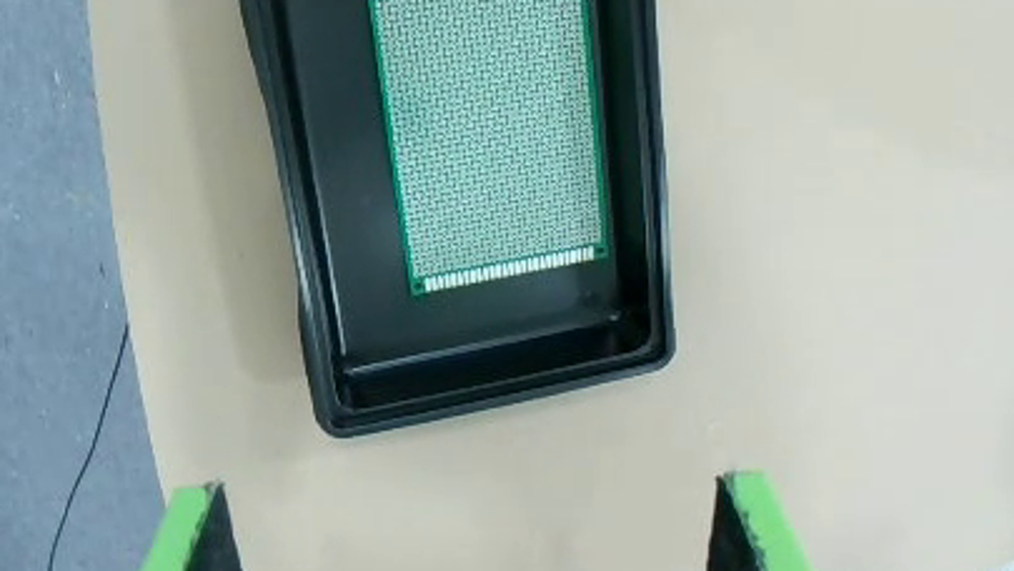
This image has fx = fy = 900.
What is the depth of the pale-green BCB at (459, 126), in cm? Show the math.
Actual size ≈ 8.0 cm
Opposite edges: (385, 136), (596, 109)
Size in the image = √((596 - 385)² + (136 - 109)²) = 213 px
Depth = focal length × actual size / size in the image = 900 × 8.0 / 213 = 33.8 cm
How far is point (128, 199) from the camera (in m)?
0.308
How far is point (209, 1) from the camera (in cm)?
29.7
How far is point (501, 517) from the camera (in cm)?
38.1
